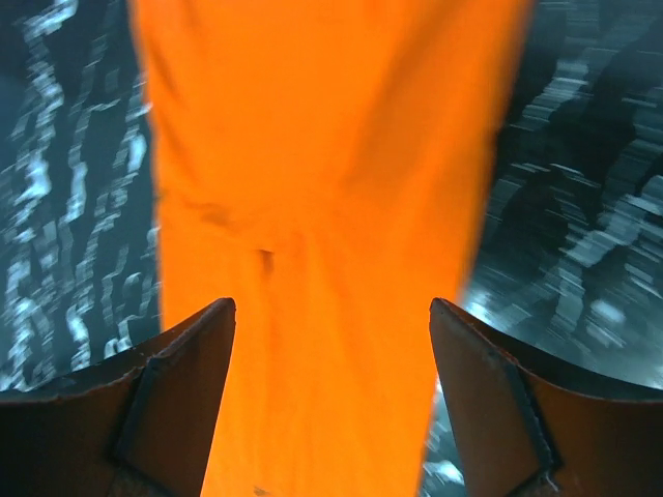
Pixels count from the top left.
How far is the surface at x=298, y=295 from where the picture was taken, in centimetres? It's about 25.5 centimetres away.
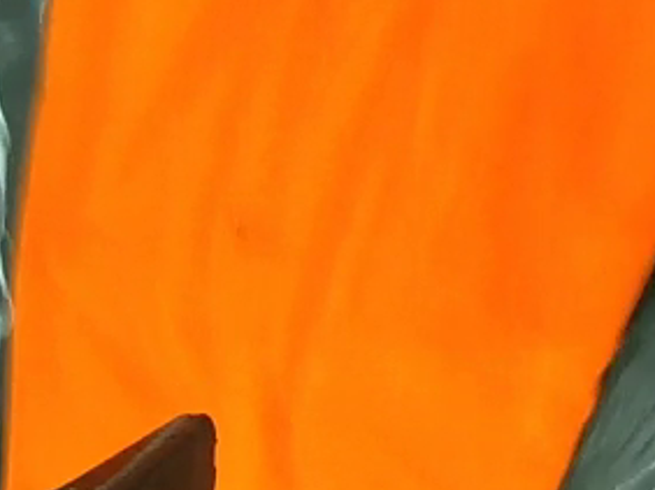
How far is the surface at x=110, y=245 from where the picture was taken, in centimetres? It's about 30.0 centimetres away.
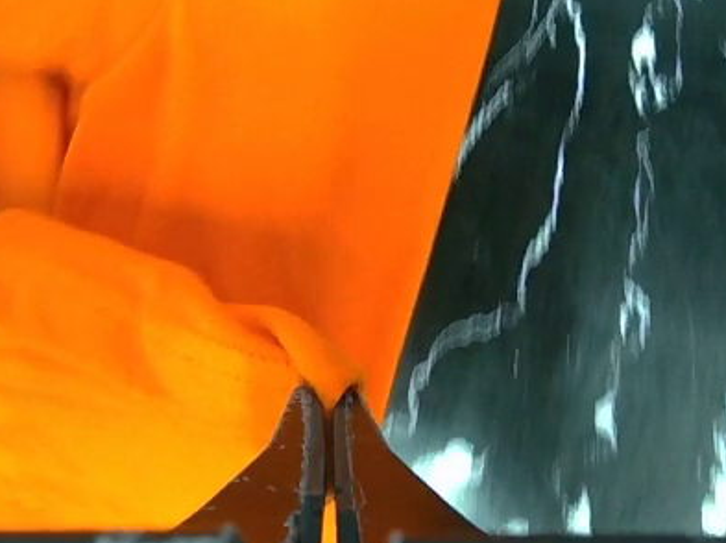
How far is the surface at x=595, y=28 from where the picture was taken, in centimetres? It's about 20.4 centimetres away.
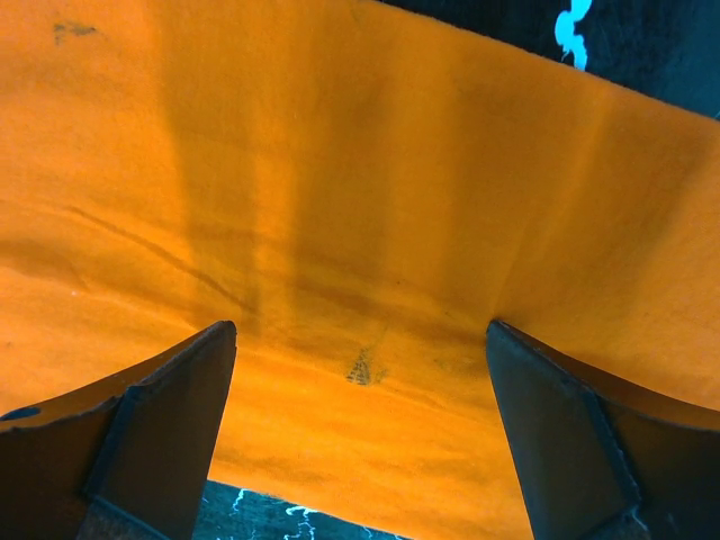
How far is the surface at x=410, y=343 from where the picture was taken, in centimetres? It's about 15.4 centimetres away.
